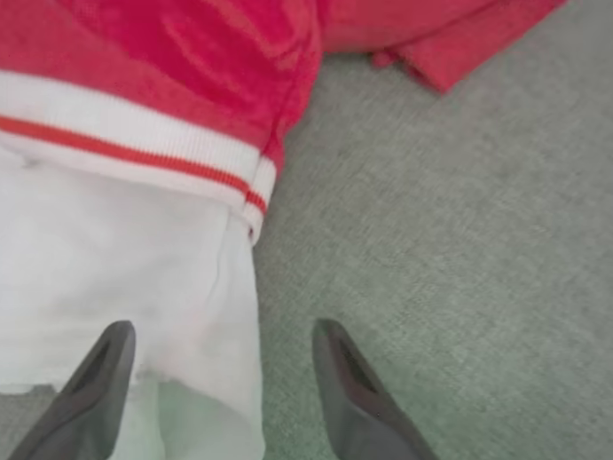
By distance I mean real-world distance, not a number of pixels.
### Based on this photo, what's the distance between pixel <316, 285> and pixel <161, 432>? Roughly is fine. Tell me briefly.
Straight-line distance, pixel <316, 285> to pixel <161, 432>: 6 cm.

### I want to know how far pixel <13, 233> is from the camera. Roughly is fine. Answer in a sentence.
From the lens, pixel <13, 233> is about 10 cm away.

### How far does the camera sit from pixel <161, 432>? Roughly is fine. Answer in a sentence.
The depth of pixel <161, 432> is 11 cm.

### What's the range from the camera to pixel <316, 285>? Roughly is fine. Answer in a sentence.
In this image, the depth of pixel <316, 285> is roughly 13 cm.

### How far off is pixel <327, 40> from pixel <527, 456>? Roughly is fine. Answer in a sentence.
distance from pixel <527, 456> to pixel <327, 40> is roughly 13 cm

